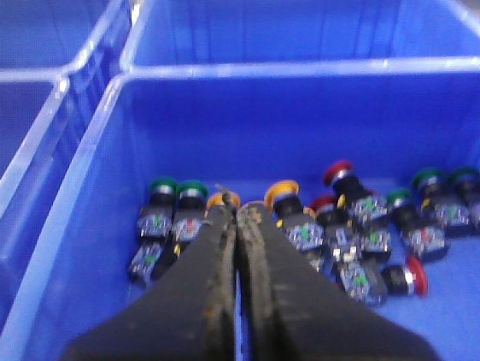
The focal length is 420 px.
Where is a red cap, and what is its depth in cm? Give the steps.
Pixel: (342, 164)
Edge pixels: (323, 180), (349, 161)
Apparent size = √((349 − 323)² + (180 − 161)²) = 32 px
Actual size ≈ 3.5 cm
Depth = focal length × actual size / apparent size = 420 × 3.5 / 32 = 45.9 cm
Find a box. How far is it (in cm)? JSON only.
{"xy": [352, 20], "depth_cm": 72.4}
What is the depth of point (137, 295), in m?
0.407
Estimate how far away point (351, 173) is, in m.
0.461
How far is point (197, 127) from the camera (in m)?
0.466
